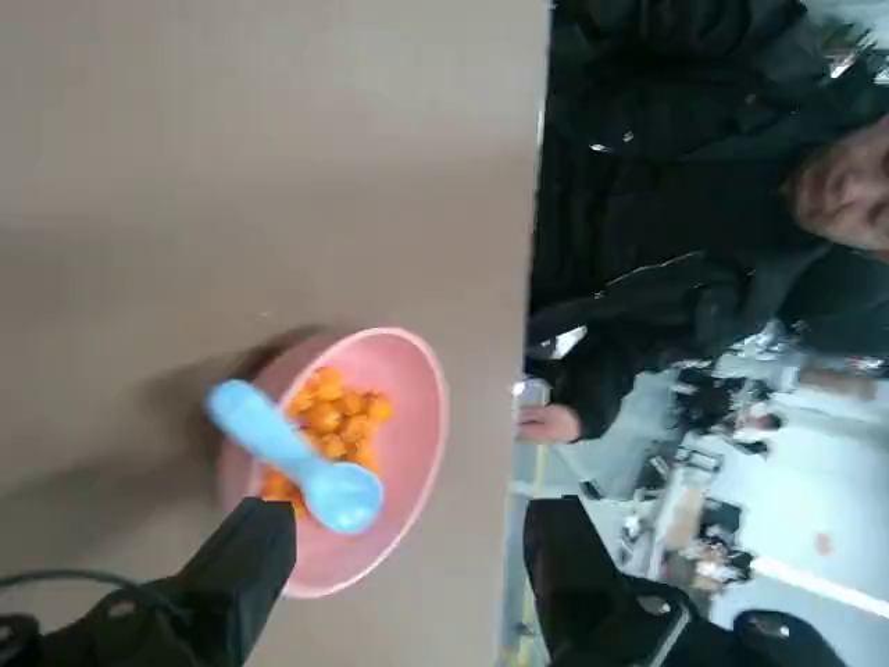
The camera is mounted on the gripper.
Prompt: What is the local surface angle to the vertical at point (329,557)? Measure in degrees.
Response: 20

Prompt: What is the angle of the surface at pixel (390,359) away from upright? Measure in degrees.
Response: 21

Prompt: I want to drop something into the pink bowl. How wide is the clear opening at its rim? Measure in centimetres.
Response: 12.6

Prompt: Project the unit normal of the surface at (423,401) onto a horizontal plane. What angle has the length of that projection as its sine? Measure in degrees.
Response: 80

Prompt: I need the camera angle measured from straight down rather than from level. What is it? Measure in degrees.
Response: 59

